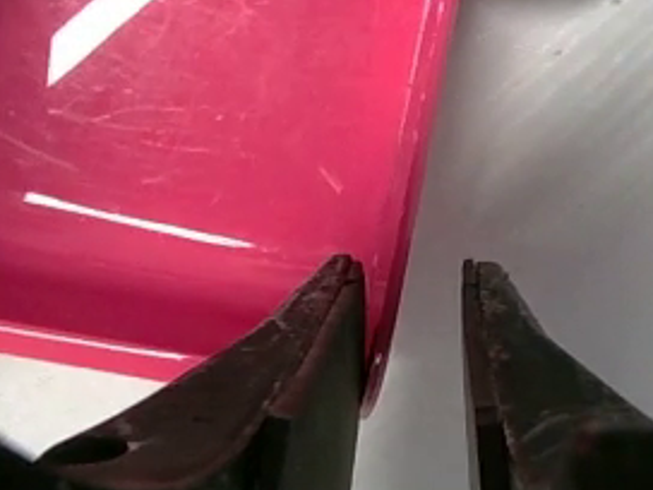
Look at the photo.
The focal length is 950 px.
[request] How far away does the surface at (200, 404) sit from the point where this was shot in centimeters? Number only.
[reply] 9
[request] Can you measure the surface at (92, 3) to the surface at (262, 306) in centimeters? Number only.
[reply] 6
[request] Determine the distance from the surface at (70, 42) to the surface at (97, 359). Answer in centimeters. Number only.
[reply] 6
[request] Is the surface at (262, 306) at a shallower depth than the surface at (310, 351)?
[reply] No
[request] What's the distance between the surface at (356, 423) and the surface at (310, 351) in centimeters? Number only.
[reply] 5
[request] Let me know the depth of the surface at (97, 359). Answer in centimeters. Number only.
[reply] 16
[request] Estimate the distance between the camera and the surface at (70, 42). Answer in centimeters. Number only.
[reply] 17
